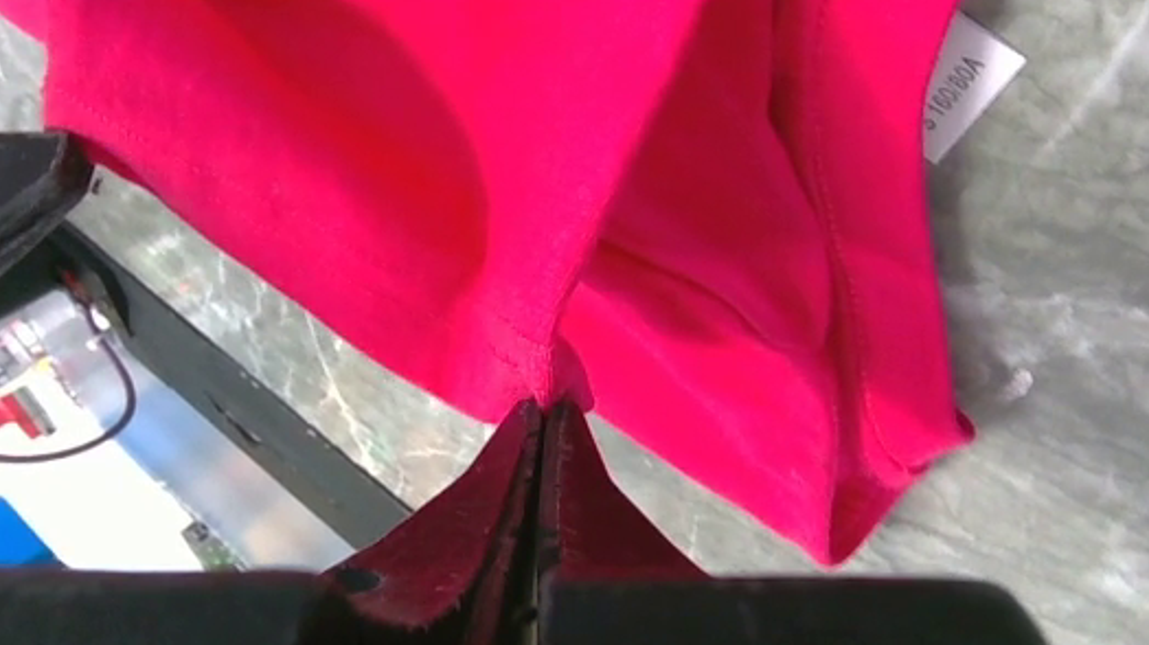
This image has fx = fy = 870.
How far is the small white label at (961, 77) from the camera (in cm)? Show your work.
True size ~ 1.9 cm
Edges: (923, 131), (993, 35)
Size in pixels = sqrt((993 - 923)**2 + (131 - 35)**2) = 119 px
Depth = focal length * true size / size in pixels = 870 * 1.9 / 119 = 13.9 cm
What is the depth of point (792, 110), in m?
0.149
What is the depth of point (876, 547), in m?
0.221
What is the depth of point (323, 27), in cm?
20.1
